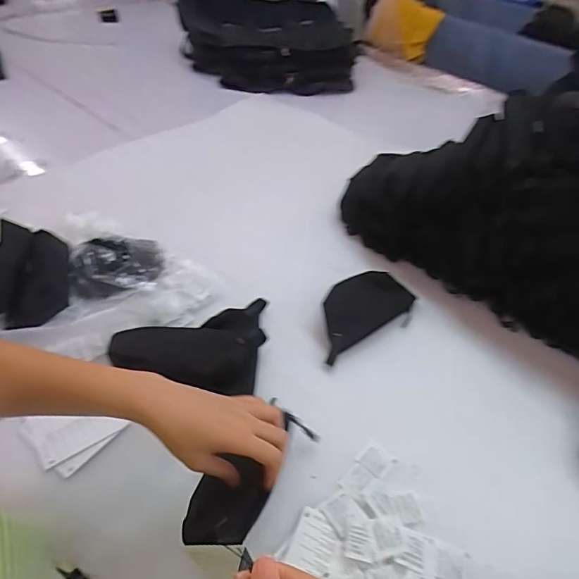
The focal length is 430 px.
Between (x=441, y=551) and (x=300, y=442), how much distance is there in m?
0.195

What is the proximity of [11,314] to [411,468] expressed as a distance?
566mm

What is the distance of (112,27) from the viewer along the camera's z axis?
1.756 meters

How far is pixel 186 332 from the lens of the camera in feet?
1.994

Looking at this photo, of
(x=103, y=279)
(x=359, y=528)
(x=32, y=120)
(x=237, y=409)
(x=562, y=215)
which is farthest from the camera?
(x=32, y=120)

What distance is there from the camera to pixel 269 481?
1.350 ft

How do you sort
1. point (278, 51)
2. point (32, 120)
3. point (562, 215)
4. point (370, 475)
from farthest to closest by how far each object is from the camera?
point (278, 51) > point (32, 120) > point (562, 215) > point (370, 475)

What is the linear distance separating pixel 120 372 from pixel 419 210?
578 millimetres

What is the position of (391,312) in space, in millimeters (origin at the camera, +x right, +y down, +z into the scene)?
(171, 39, 721)

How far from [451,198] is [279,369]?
1.314 ft

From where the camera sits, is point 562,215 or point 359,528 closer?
point 359,528

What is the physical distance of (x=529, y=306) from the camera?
716 mm

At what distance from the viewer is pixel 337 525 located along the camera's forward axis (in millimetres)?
485

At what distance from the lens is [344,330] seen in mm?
658

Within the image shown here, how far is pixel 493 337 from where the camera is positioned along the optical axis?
0.713m

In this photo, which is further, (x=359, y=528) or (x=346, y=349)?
(x=346, y=349)

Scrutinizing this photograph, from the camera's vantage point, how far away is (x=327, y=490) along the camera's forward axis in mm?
514

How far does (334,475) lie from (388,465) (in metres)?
0.072

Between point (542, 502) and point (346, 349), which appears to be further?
point (346, 349)

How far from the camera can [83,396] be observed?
0.392m

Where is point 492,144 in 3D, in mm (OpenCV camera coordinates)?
(316, -227, 668)

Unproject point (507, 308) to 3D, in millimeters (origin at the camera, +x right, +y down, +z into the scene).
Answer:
(379, 34, 744)

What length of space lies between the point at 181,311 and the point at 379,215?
421 millimetres
